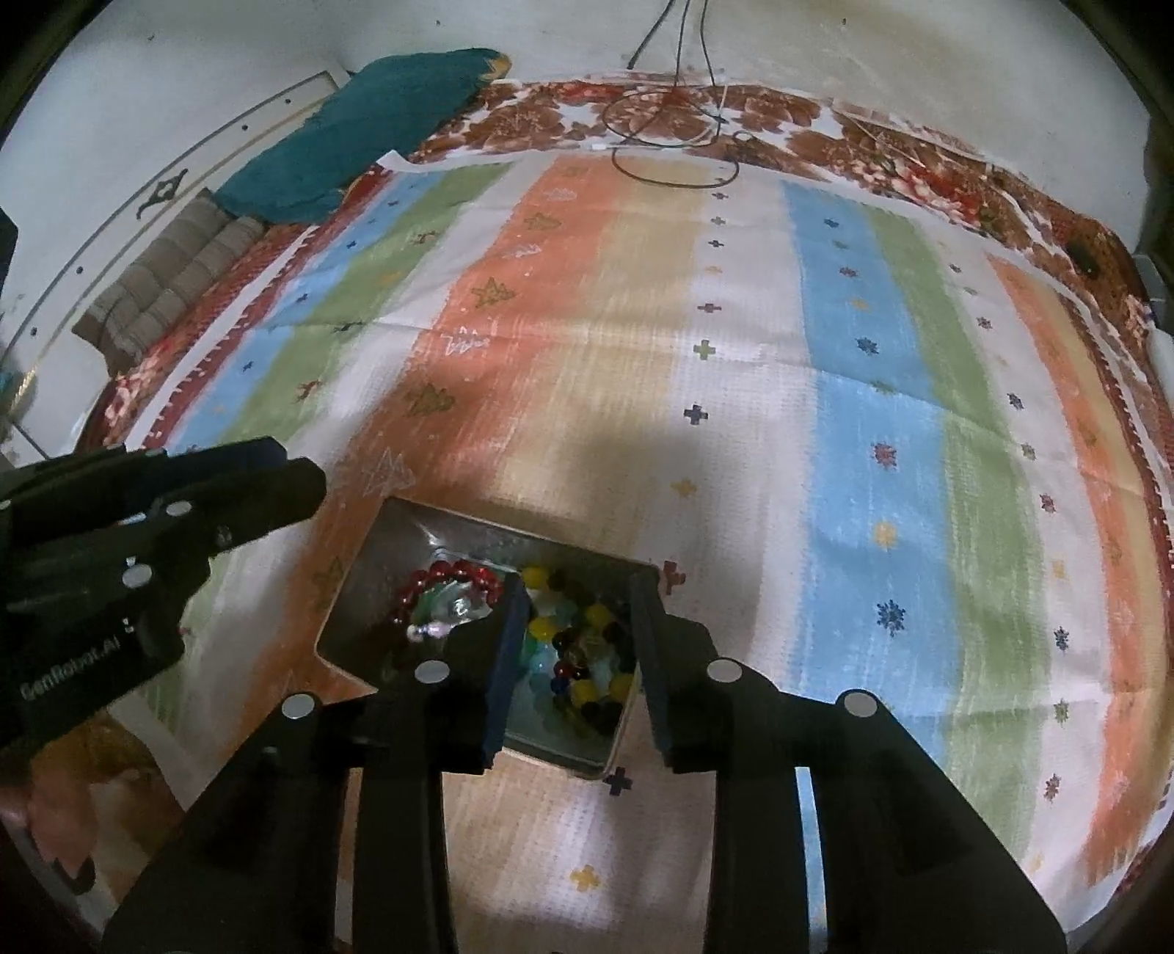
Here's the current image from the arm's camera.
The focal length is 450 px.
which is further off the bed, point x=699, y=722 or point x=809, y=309 Point x=699, y=722.
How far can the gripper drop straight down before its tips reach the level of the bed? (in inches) Around 4.3 inches.
